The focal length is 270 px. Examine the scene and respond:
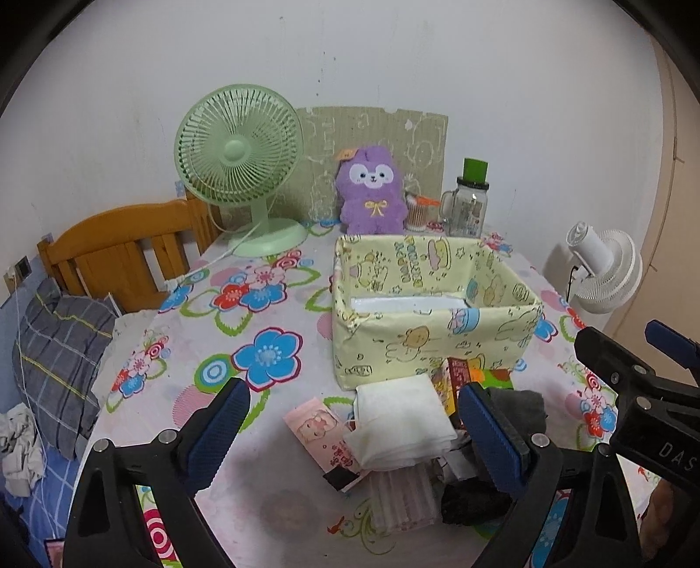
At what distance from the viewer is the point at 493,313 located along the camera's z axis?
7.96 inches

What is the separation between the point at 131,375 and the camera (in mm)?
249

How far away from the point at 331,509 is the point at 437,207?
0.569 m

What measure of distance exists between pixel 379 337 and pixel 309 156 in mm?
514

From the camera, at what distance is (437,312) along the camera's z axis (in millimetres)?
199

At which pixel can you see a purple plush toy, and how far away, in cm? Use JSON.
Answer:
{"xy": [372, 192], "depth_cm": 49.5}

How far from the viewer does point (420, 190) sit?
1.978ft

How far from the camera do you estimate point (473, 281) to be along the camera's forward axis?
1.108ft

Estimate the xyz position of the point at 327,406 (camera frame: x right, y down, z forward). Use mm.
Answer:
(-24, 93, 234)

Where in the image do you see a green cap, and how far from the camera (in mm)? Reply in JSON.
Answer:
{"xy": [475, 171], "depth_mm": 456}

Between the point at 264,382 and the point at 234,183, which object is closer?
the point at 264,382

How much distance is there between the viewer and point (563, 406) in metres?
0.219

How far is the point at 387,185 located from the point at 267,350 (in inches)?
15.60

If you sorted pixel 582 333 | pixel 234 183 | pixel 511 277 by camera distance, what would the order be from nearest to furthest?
pixel 582 333 → pixel 511 277 → pixel 234 183

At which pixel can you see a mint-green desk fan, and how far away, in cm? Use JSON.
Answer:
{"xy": [239, 153], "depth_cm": 33.1}

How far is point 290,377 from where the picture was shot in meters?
0.270

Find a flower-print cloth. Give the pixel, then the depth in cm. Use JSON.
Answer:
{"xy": [271, 306], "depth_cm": 36.7}

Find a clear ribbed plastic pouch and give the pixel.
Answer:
[405,498]

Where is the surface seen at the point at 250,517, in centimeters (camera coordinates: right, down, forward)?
(-8.0, 16.7, 15.1)

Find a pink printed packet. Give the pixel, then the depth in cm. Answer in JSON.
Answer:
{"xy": [317, 431], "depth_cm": 21.2}

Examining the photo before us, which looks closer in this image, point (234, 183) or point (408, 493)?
point (408, 493)

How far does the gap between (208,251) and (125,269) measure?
42.3 cm

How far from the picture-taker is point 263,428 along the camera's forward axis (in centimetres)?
22.1
